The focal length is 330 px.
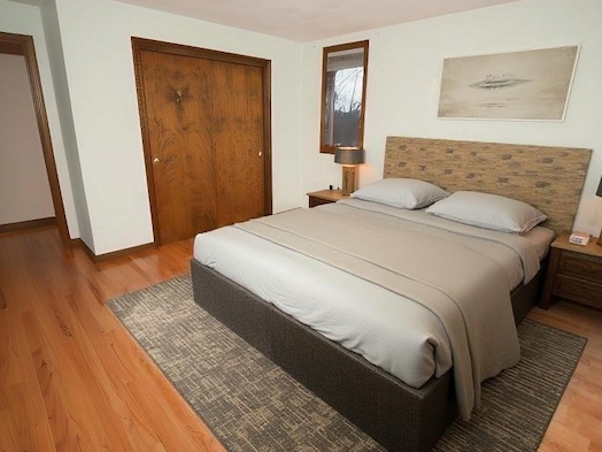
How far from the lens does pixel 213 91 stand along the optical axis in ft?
12.2

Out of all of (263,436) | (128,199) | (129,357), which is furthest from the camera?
(128,199)

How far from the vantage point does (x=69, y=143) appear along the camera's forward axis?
322cm

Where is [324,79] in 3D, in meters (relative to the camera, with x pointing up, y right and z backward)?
(1.81, 0.30, -4.05)

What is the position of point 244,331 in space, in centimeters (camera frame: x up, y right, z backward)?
(-66, -35, -209)

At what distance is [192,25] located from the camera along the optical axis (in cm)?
333

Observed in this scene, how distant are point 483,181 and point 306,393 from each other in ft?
7.70

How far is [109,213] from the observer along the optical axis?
3.25 metres

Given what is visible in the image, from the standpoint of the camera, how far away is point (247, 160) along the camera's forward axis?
4.23 meters

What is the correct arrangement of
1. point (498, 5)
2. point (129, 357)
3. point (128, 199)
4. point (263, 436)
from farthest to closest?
point (128, 199)
point (498, 5)
point (129, 357)
point (263, 436)

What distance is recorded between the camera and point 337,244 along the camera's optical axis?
2.06 m

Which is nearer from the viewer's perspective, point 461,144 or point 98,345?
point 98,345

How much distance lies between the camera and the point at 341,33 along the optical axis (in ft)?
12.1

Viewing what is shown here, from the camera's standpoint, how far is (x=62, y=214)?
3.33 m

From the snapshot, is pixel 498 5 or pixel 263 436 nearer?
pixel 263 436

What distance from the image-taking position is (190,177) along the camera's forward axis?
3755mm

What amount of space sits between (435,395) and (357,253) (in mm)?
826

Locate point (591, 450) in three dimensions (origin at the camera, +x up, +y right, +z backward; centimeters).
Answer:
(-97, 126, -139)

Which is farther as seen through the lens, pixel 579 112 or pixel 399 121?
pixel 399 121

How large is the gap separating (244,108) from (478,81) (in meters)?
2.55

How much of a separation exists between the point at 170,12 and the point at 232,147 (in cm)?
145

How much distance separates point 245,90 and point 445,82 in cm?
225

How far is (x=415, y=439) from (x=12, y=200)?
15.8 feet
